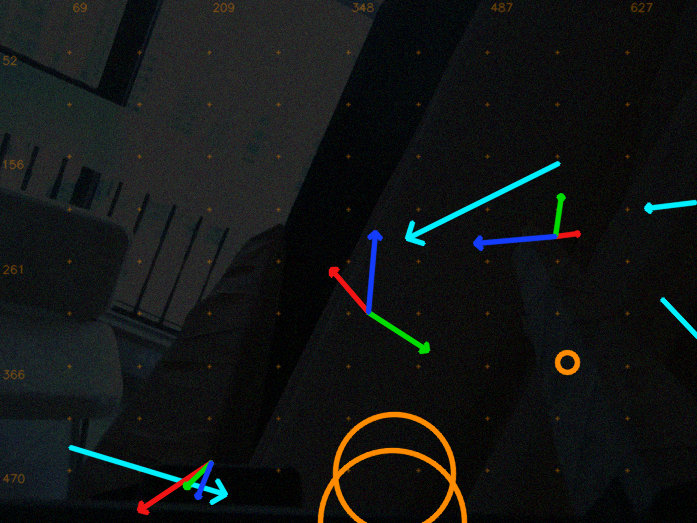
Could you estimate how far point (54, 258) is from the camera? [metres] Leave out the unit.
1.72
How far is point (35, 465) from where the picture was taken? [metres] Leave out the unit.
1.58
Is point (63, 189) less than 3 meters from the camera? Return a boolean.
True
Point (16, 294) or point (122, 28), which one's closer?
point (16, 294)
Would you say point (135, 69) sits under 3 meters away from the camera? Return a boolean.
True
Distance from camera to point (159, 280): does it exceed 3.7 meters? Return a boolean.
False
